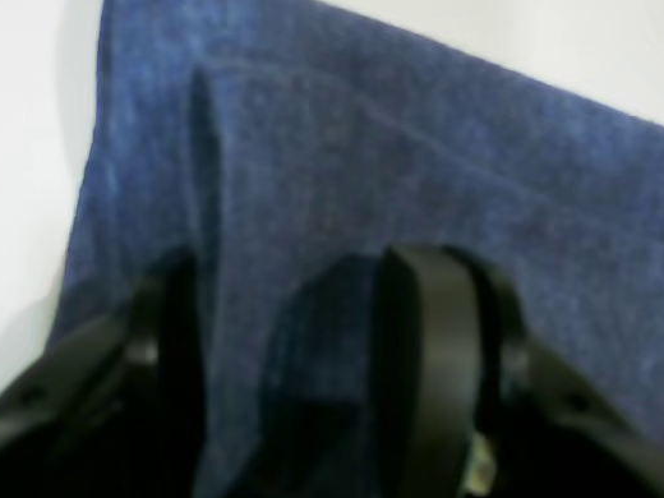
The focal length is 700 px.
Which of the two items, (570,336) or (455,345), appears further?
(570,336)

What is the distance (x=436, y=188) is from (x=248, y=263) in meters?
0.042

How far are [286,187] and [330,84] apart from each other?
2.2 centimetres

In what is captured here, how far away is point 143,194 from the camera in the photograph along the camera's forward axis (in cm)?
11.9

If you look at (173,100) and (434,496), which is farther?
(173,100)

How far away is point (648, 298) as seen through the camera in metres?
0.150

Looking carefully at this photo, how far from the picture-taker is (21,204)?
12.3 cm

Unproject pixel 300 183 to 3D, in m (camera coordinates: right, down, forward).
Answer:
(-0.005, -0.011, 0.120)

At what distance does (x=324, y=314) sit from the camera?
0.410 ft

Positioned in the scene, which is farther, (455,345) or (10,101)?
(10,101)

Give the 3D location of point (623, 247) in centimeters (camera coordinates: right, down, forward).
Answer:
(6.2, 0.0, 15.0)

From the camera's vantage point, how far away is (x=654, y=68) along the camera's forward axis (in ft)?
0.558

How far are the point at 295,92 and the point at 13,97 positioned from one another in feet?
0.163

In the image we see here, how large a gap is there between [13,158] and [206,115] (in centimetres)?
3.6

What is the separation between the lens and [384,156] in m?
0.133

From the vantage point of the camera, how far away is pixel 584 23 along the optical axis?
6.47 inches

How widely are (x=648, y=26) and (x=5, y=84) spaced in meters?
0.140

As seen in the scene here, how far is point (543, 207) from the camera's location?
14.5 cm

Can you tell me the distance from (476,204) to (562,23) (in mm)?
53

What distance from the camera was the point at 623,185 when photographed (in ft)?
0.497

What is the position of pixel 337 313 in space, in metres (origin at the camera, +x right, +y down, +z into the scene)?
(0.001, 0.012, 0.126)
